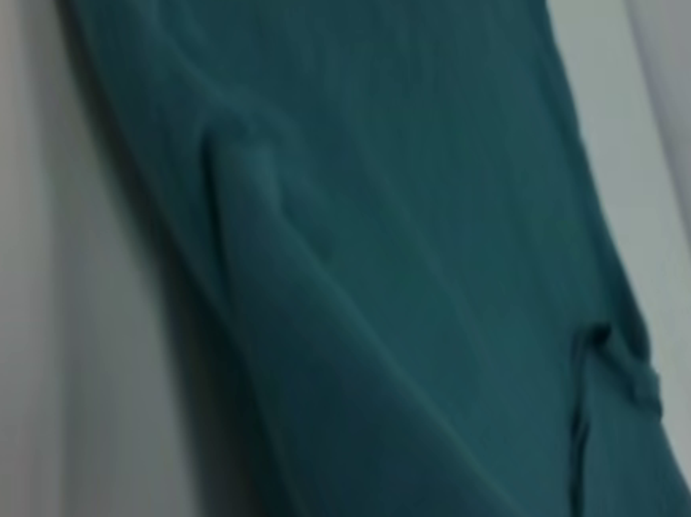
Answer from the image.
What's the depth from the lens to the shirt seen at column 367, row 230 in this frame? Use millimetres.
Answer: 352 millimeters
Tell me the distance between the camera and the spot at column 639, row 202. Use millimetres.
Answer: 838 millimeters
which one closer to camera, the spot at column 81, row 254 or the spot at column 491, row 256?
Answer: The spot at column 81, row 254
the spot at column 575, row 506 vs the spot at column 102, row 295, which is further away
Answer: The spot at column 575, row 506
